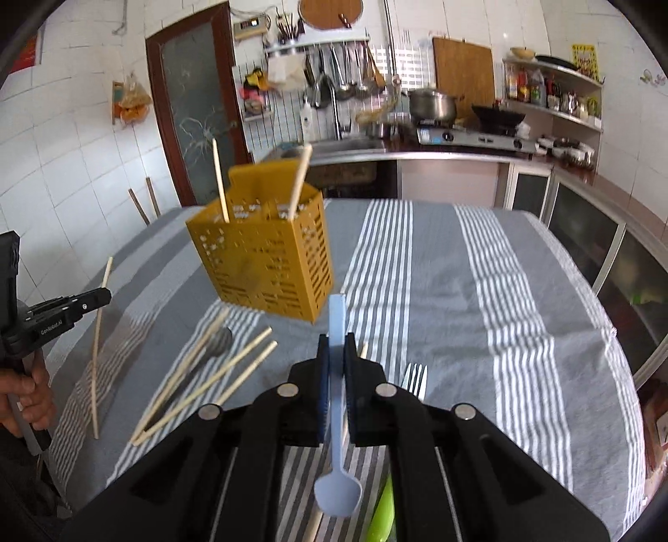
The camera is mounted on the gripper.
The metal spoon at x=217, y=342 and the fork at x=414, y=377: which is further from the camera?
A) the fork
B) the metal spoon
B) the metal spoon
The table at x=459, y=271 and the spot at pixel x=502, y=367: which is further from the camera?
A) the table at x=459, y=271
B) the spot at pixel x=502, y=367
A) the table at x=459, y=271
The spot at pixel x=364, y=80 and the spot at pixel x=539, y=229: which is further from the camera?
A) the spot at pixel x=539, y=229
B) the spot at pixel x=364, y=80
B) the spot at pixel x=364, y=80
The spot at pixel x=395, y=136 and the spot at pixel x=152, y=324: which is further from the camera?
A) the spot at pixel x=395, y=136
B) the spot at pixel x=152, y=324
A) the spot at pixel x=395, y=136
The spot at pixel x=248, y=374 and the spot at pixel x=506, y=90: which is further from the camera?
A) the spot at pixel x=248, y=374
B) the spot at pixel x=506, y=90
B) the spot at pixel x=506, y=90
